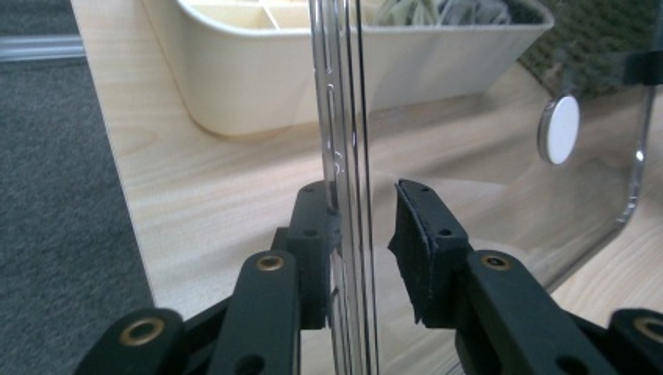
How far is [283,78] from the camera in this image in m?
0.177

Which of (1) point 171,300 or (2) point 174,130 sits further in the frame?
(2) point 174,130

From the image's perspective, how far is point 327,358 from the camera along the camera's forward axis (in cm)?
15.3

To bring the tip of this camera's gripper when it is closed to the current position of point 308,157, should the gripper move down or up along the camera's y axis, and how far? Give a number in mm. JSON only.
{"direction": "up", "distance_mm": 27}

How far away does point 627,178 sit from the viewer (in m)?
0.279

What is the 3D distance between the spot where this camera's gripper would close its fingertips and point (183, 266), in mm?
94

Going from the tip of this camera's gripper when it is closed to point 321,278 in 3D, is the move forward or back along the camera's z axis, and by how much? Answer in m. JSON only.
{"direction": "back", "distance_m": 0.037}

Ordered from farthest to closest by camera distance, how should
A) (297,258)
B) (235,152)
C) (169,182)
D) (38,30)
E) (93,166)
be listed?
(38,30), (93,166), (235,152), (169,182), (297,258)

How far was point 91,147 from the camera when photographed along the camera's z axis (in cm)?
85.8

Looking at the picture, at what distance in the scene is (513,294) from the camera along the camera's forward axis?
0.062 metres

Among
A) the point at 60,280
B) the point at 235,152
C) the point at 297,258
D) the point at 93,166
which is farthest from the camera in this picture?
the point at 93,166

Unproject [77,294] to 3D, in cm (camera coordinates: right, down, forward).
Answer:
(-51.6, 21.7, 68.0)

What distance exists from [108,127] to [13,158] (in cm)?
86.7

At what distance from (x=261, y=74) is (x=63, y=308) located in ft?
2.494

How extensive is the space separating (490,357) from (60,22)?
55.99 inches

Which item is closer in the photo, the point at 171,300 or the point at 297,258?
the point at 297,258

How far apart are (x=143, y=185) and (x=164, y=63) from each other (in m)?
0.096

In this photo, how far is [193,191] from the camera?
0.177 m

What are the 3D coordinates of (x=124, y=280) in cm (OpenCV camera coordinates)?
(-44.4, 19.9, 71.9)

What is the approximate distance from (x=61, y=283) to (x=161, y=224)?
0.722 meters

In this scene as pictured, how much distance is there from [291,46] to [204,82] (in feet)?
0.156

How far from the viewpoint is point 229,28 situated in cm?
13.9

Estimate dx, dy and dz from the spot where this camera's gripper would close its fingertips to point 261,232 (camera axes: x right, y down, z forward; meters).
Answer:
(-0.046, 0.016, 0.063)

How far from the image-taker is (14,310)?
25.23 inches

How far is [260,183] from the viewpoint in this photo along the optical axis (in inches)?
7.58

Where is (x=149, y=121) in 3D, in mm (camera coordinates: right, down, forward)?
(-105, -38, 194)
